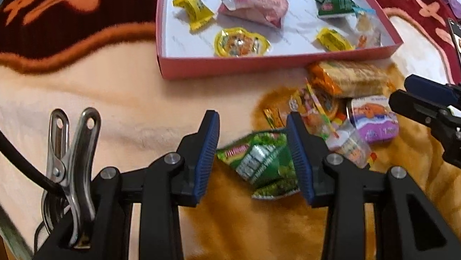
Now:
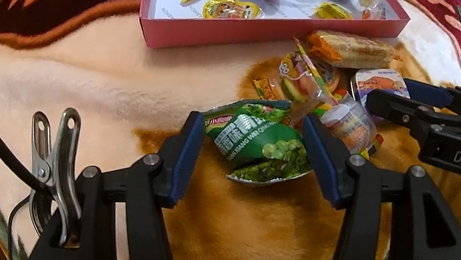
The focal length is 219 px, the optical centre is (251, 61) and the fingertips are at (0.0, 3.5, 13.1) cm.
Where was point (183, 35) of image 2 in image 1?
[199, 71]
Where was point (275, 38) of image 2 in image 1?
[282, 69]
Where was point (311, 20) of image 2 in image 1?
[315, 53]
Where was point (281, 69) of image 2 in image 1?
[291, 104]
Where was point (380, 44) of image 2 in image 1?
[375, 72]
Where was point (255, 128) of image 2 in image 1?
[269, 155]
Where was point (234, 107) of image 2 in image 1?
[248, 137]
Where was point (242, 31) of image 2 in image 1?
[253, 66]
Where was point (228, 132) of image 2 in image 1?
[247, 162]
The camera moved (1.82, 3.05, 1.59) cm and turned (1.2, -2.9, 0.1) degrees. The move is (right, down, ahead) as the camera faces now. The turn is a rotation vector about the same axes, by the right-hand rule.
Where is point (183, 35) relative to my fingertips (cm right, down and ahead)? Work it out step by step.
In image 1: (199, 71)
Lens distortion: small
Without the rotation = (199, 71) rotated by (-1.2, 2.9, -0.1) degrees = (211, 76)
Shift in y = 76 − 35 = 41 px
Pixels from centre = 76 − 61 = 15 px
Depth = (focal length × move down − pixels from centre × move ahead) / shift = (219 × 3.05 − 15 × 1.59) / 41 = (667.95 − 23.85) / 41 = 644.1 / 41 = 15.7 cm
Right of the camera ≈ -5.1 cm
Down from the camera ≈ -1.9 cm
Offset = (right, down, depth) − fingertips = (-5.1, -1.9, 15.7) − (0.0, 3.5, 13.1) = (-5.1, -5.4, 2.6) cm
If I closed now, would that point be between the fingertips? no
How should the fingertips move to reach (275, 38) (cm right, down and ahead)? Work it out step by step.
In image 1: (282, 69)
Lens distortion: small
Without the rotation = (282, 69) rotated by (-1.2, 2.9, -0.1) degrees = (293, 74)
Shift in y = 74 − 38 = 36 px
Pixels from centre = 74 − 61 = 13 px
Depth = (focal length × move down − pixels from centre × move ahead) / shift = (219 × 3.05 − 13 × 1.59) / 36 = (667.95 − 20.67) / 36 = 647.28 / 36 = 18.0 cm
Right of the camera = (x − centre x) × depth / focal length = (275 − 251) × 18.0 / 219 = 2.0 cm
Down from the camera = (y − centre y) × depth / focal length = (38 − 61) × 18.0 / 219 = -1.9 cm
Offset = (right, down, depth) − fingertips = (2.0, -1.9, 18.0) − (0.0, 3.5, 13.1) = (2.0, -5.4, 4.9) cm
If I closed now, would that point be between the fingertips? no
